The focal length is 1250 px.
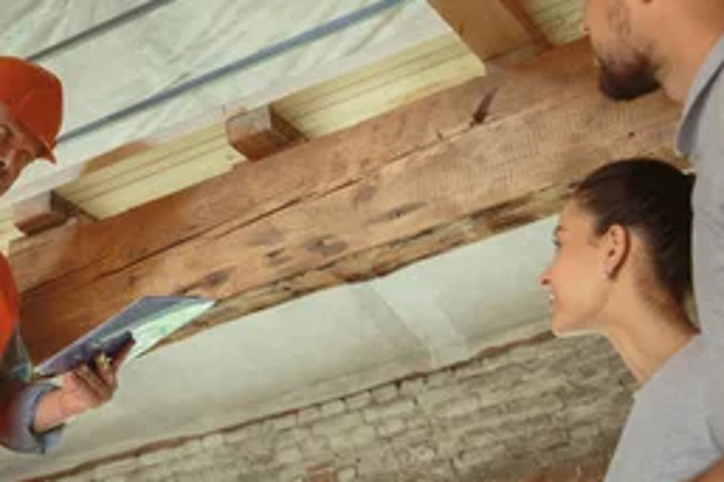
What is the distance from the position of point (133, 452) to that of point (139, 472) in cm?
13

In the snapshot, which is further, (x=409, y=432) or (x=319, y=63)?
(x=409, y=432)

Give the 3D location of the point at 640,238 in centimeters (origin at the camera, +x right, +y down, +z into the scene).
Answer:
(42, 0, 193)

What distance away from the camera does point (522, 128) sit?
3.43 metres

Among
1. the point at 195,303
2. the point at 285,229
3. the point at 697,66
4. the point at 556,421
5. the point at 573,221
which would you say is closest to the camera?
the point at 697,66

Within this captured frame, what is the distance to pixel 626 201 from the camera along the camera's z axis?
197 cm

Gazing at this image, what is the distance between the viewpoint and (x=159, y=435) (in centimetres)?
686

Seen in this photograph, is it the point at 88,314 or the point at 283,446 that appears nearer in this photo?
the point at 88,314

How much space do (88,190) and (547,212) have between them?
1669mm

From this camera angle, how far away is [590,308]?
1953mm

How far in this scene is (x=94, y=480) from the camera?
7016 mm

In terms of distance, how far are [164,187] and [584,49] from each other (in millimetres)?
1729

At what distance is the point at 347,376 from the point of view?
6.46 m

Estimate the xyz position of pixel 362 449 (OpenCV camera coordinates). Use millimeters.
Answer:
(-3, 1063, 6389)

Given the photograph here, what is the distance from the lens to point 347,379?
6468 mm

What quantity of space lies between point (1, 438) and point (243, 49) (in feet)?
5.97

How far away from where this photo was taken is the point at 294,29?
426 cm

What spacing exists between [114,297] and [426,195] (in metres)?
1.08

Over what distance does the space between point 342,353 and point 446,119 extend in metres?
2.90

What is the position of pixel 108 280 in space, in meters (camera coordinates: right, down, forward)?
(-0.81, 0.13, 3.94)

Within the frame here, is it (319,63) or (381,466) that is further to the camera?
(381,466)

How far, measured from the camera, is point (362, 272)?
143 inches

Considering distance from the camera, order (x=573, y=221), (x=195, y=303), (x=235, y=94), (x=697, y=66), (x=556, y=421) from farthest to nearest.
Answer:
1. (x=556, y=421)
2. (x=235, y=94)
3. (x=195, y=303)
4. (x=573, y=221)
5. (x=697, y=66)
